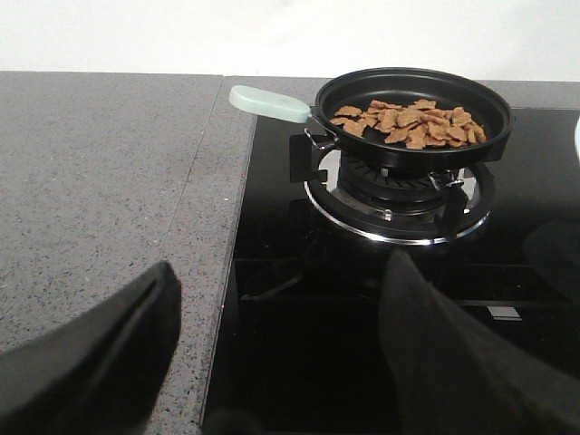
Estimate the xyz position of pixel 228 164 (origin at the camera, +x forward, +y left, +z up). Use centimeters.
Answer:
(47.7, 6.7, 3.5)

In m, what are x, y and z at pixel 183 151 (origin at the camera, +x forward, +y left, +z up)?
(0.496, 0.120, 0.051)

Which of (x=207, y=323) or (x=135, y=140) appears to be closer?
(x=207, y=323)

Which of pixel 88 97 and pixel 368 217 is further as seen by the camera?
pixel 88 97

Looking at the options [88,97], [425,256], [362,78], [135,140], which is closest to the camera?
[425,256]

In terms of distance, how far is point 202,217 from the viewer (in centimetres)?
40.5

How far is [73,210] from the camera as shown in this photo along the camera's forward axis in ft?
1.355

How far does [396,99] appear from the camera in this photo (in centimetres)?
45.3

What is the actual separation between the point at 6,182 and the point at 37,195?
0.044 metres

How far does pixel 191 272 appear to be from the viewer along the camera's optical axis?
1.160 feet

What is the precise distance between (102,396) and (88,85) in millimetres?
635

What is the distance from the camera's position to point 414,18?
611 mm

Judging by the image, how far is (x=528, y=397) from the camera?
6.6cm

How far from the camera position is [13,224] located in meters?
0.398

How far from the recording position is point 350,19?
24.12 inches

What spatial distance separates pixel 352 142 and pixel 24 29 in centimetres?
54.2

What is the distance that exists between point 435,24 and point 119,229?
49.2 cm

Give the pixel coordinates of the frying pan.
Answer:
(489, 137)
